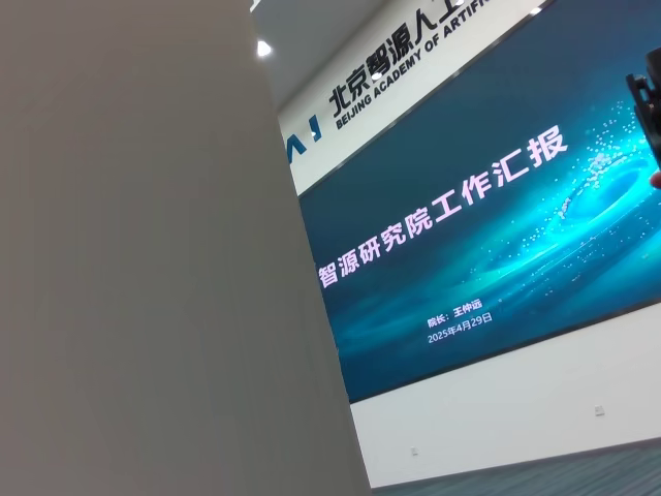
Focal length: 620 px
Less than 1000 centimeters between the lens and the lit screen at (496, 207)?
Yep

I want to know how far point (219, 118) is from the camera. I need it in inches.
22.3 inches

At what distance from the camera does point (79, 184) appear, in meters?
0.464 meters

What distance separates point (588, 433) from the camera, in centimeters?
471.4 centimeters

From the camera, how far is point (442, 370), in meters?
5.613 meters

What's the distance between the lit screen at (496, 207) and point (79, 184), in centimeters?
491.8 centimeters

